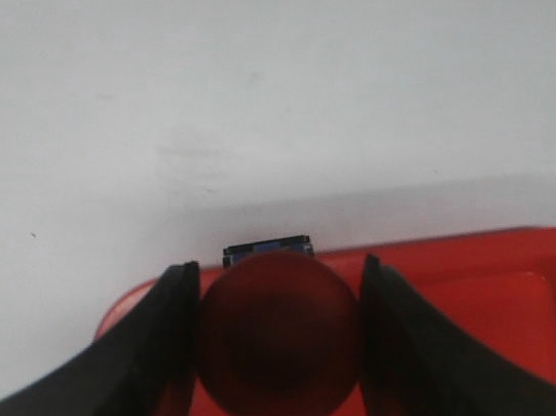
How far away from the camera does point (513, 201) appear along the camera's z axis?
0.29 metres

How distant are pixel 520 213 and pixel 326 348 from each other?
0.742 ft

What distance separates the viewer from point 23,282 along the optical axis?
263 millimetres

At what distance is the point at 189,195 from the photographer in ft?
0.90

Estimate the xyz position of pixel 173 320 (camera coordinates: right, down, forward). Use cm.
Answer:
(-2.0, 2.1, 9.7)

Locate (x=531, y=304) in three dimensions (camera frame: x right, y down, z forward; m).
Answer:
(0.144, 0.054, 0.290)

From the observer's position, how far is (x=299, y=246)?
10.84 inches

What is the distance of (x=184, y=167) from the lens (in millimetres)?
276

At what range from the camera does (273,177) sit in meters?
0.28

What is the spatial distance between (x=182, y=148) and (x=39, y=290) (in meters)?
0.10

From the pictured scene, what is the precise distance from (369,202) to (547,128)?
118 millimetres

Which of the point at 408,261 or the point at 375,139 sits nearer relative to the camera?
the point at 408,261

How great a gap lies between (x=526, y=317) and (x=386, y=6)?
0.646 feet

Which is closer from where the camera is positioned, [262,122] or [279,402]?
[279,402]

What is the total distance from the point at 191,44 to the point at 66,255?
13.3 centimetres

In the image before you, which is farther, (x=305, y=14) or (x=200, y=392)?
(x=305, y=14)

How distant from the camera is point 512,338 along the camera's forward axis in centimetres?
28.8

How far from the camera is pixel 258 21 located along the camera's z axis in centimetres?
28.7

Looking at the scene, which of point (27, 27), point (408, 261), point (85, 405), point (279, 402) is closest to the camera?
point (85, 405)

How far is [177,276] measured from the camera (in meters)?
0.11

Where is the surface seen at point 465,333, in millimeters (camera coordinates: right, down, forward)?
(32, 21, 87)

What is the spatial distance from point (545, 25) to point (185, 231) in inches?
9.80

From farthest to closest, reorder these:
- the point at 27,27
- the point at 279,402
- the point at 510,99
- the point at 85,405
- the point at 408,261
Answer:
the point at 510,99 > the point at 27,27 > the point at 408,261 > the point at 279,402 > the point at 85,405
